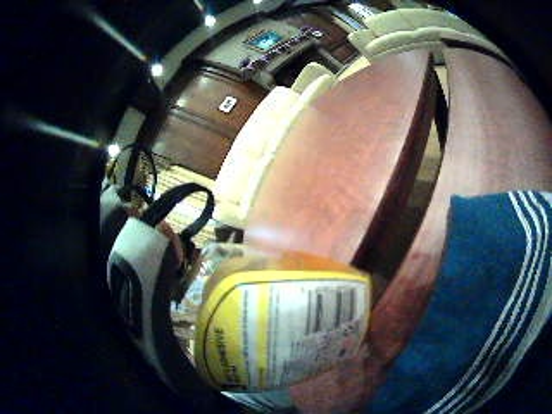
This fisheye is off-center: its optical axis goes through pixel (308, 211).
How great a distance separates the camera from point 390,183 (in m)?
0.098

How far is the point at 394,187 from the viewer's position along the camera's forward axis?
0.099m

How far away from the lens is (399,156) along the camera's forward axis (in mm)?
94

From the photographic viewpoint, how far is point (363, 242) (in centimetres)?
10.2

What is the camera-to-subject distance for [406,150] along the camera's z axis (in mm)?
95

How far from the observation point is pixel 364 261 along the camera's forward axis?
0.108m

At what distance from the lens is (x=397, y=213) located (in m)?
0.105
